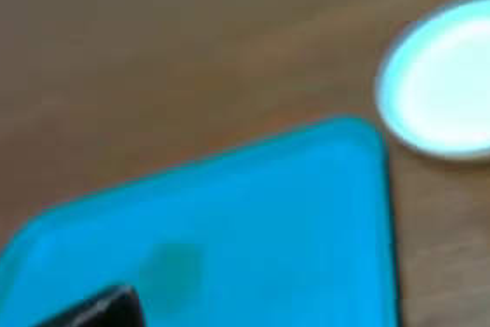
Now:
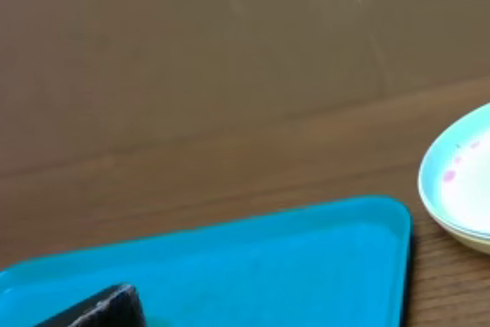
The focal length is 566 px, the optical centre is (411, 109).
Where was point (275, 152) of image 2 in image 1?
[239, 77]
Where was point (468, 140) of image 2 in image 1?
[414, 58]
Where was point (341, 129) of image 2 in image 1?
[295, 48]
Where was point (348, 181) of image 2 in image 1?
[316, 103]
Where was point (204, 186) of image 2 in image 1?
[183, 119]
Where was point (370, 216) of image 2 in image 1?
[345, 137]
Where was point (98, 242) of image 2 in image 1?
[103, 185]
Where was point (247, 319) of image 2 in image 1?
[267, 236]
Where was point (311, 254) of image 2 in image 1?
[303, 176]
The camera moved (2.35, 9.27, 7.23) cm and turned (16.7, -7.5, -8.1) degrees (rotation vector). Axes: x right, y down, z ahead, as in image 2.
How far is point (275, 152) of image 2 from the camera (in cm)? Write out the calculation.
Same point in image 1: (239, 77)
Lens distortion: small
Corrected for the turn = (239, 77) rotated by (-16.7, 7.5, 8.1) degrees = (309, 224)
Disparity in y = 224 - 152 = 72 px
Pixels from centre = 224 - 109 = 115 px
Depth = (focal length × move down - pixels from centre × move ahead) / disparity = (566 × 9.27 - 115 × 7.23) / 72 = (5246.82 - 831.45) / 72 = 4415.37 / 72 = 61.3 cm
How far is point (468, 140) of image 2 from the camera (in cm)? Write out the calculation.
Same point in image 1: (414, 58)
Lens distortion: small
Corrected for the turn = (414, 58) rotated by (-16.7, 7.5, 8.1) degrees = (485, 231)
Disparity in y = 231 - 140 = 91 px
Pixels from centre = 231 - 109 = 122 px
Depth = (focal length × move down - pixels from centre × move ahead) / disparity = (566 × 9.27 - 122 × 7.23) / 91 = (5246.82 - 882.06) / 91 = 4364.76 / 91 = 48.0 cm
